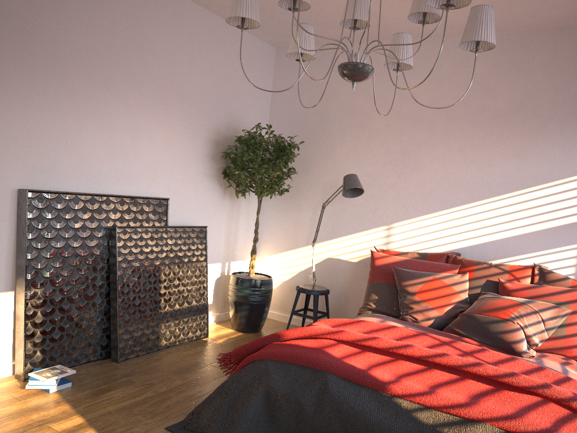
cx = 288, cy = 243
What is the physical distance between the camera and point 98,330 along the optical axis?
12.2 ft

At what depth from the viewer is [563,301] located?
11.4 feet

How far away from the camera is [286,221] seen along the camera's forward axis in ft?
17.6

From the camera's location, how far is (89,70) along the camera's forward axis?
11.5 feet

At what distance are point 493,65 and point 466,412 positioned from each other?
3.15 metres

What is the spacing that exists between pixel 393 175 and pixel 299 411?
2.79m

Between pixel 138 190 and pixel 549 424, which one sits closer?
pixel 549 424

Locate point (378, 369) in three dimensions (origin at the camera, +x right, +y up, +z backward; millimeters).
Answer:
(475, -664, -2639)

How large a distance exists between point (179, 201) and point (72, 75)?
54.7 inches

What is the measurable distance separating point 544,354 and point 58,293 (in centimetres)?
329

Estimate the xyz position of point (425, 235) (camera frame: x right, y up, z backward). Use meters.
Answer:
(1.26, 0.08, -4.60)

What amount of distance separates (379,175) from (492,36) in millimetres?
2590

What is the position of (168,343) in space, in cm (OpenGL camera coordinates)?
(-100, -83, -416)

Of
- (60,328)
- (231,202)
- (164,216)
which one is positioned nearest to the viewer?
(60,328)

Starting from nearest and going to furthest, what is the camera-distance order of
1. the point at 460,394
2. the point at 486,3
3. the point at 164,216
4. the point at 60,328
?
the point at 460,394 → the point at 60,328 → the point at 486,3 → the point at 164,216

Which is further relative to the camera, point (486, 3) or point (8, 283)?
point (486, 3)

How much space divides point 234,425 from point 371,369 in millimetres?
788

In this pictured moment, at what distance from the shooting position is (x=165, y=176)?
167 inches

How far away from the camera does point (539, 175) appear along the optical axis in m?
4.09

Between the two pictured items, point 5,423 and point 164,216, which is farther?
point 164,216

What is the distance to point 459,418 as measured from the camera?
2310 millimetres

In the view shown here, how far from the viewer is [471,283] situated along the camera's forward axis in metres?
3.99

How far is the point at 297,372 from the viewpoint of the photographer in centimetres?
272
